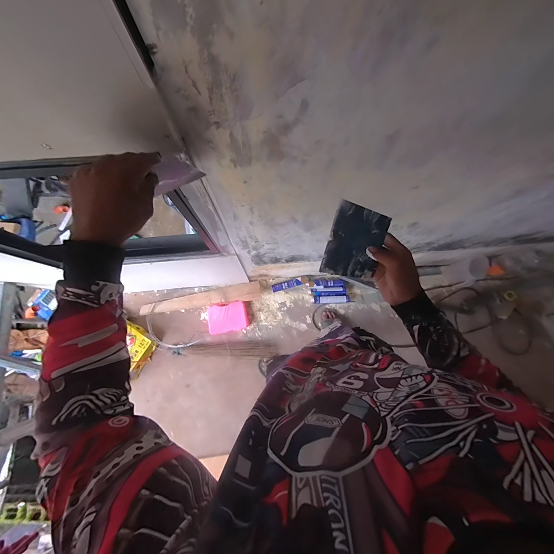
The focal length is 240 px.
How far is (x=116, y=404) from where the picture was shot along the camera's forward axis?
0.28 m

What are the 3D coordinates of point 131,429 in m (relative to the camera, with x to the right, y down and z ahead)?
(-0.153, 0.160, 0.254)

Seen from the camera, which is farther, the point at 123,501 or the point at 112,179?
the point at 112,179

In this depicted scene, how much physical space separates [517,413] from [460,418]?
46mm

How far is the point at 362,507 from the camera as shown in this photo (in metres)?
0.17

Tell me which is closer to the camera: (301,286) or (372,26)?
(372,26)

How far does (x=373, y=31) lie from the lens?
25.7 centimetres

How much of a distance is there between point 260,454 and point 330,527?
10.8cm

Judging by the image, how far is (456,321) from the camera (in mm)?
1504

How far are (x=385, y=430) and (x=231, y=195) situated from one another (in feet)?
1.62

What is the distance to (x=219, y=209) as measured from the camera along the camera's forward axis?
0.59m

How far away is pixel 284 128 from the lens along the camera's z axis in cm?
37.1

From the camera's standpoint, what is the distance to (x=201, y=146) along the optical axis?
1.279 ft

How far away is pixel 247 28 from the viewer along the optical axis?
24.4 centimetres

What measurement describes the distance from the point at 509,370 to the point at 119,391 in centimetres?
217.5

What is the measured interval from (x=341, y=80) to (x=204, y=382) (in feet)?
4.73

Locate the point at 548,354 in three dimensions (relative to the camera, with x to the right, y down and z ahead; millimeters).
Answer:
(1812, 520, 1613)

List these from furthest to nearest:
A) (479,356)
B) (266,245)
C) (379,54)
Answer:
(266,245) → (479,356) → (379,54)

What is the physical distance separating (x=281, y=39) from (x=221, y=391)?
1447mm

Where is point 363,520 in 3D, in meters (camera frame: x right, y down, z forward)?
(0.057, 0.161, 0.159)

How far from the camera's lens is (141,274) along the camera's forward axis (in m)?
1.43

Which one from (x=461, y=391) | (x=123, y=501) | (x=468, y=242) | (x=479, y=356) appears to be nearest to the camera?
(x=123, y=501)

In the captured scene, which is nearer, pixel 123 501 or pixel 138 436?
pixel 123 501
